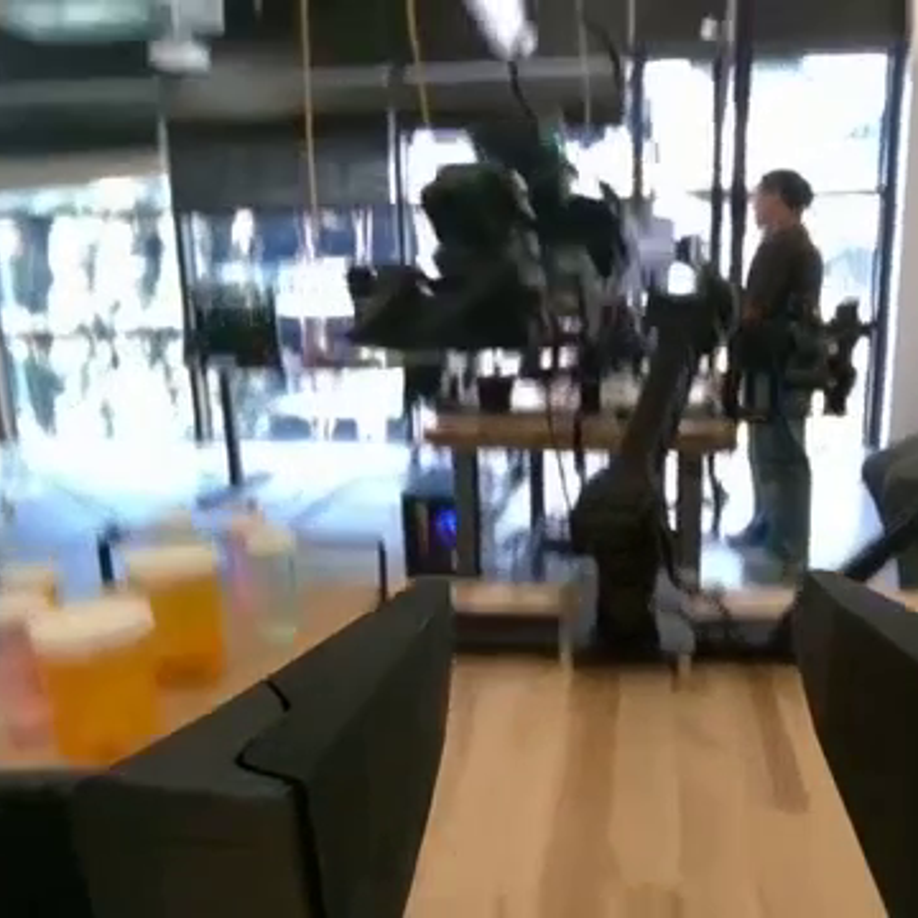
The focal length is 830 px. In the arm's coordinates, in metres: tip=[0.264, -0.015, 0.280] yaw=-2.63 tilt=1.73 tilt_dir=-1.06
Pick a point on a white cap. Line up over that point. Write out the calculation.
White cap: at (105, 623)
Spot straight below the gripper: below the picture
Error right in the picture ≈ -0.190 m
Error up in the picture ≈ 0.212 m
Picture right, in the arm's axes = (cos(yaw), sin(yaw)) = (cos(-2.63), sin(-2.63)) = (-0.872, -0.490)
Picture up, in the arm's axes = (-sin(yaw), cos(yaw)) = (0.490, -0.872)
Move = error right × picture right + error up × picture up = -0.190 × (-0.872, -0.490) + 0.212 × (0.490, -0.872) = (0.270, -0.092) m
Target = tip + move = (0.264, -0.015) + (0.270, -0.092) = (0.534, -0.107) m
Distance to move = √(0.270² + (-0.092)²) = 0.285 m
Already lined up (within 0.02 m)? 0.285 ≥ 0.02, so no
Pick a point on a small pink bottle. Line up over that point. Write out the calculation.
Small pink bottle: at (8, 608)
Spot straight below the gripper: below the picture
Error right in the picture ≈ -0.252 m
Error up in the picture ≈ 0.244 m
Picture right, in the arm's axes = (cos(yaw), sin(yaw)) = (cos(-2.63), sin(-2.63)) = (-0.872, -0.490)
Picture up, in the arm's axes = (-sin(yaw), cos(yaw)) = (0.490, -0.872)
Move = error right × picture right + error up × picture up = -0.252 × (-0.872, -0.490) + 0.244 × (0.490, -0.872) = (0.339, -0.089) m
Target = tip + move = (0.264, -0.015) + (0.339, -0.089) = (0.603, -0.104) m
Distance to move = √(0.339² + (-0.089)²) = 0.350 m
Already lined up (within 0.02 m)? 0.350 ≥ 0.02, so no
